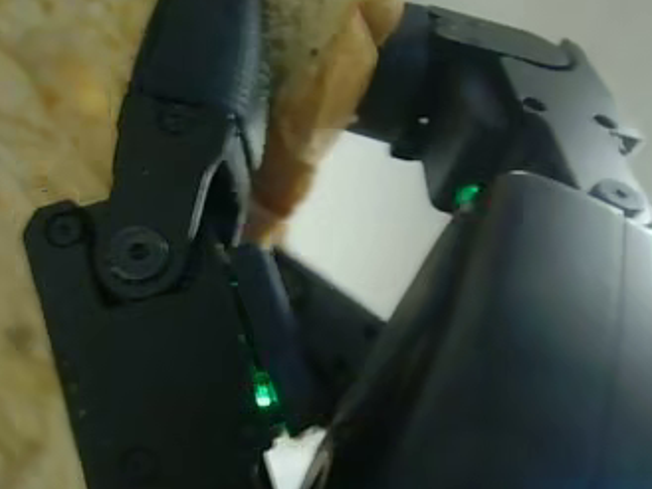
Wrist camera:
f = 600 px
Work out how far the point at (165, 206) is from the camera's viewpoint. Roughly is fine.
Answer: approx. 0.08 m
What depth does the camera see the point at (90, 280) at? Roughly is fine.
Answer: approx. 0.08 m
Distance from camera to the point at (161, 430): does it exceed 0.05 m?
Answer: yep
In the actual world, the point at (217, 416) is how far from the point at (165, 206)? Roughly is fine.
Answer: approx. 0.03 m
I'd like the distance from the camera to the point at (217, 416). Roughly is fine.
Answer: approx. 0.07 m
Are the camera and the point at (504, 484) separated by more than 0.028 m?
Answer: yep
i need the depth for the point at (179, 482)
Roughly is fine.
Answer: approx. 0.07 m
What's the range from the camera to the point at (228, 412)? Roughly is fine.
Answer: approx. 0.07 m
